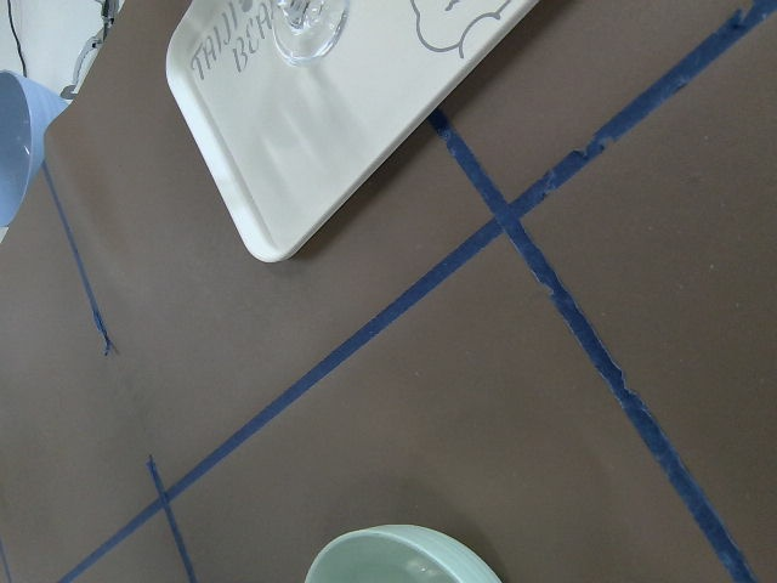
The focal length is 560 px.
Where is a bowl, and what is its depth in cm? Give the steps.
Pixel: (392, 553)
Edge pixels: (318, 553), (475, 553)
Size in the image = 475 − 318 = 157 px
Physical size ≈ 8.5 cm
Depth = focal length × physical size / size in the image = 560 × 8.5 / 157 = 30.3 cm
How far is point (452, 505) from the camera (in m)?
0.32
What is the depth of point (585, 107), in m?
0.27
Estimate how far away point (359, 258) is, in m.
0.36
